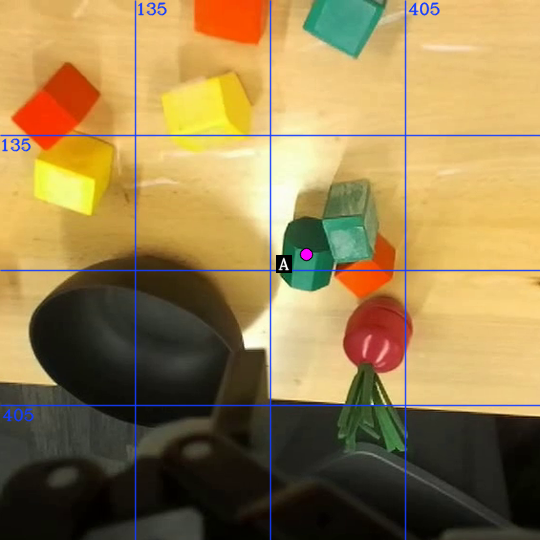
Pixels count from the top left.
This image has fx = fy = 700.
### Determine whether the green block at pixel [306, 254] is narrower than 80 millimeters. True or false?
true

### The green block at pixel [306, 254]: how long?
~52 millimeters

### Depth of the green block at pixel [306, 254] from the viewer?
~481 millimeters

